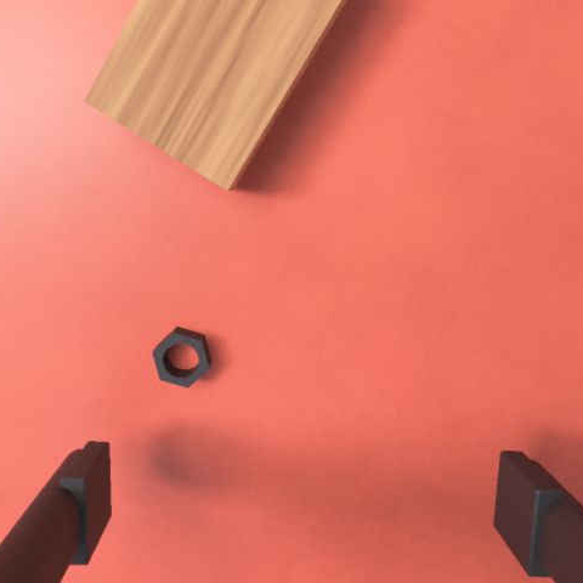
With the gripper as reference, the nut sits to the left.
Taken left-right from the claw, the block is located 2 cm to the left.
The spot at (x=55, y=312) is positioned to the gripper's left.
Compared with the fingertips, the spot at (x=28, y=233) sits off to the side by 7 cm to the left.
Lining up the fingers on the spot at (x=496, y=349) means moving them 5 cm to the right and 3 cm up.
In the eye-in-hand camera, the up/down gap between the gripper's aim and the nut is 2 cm up.
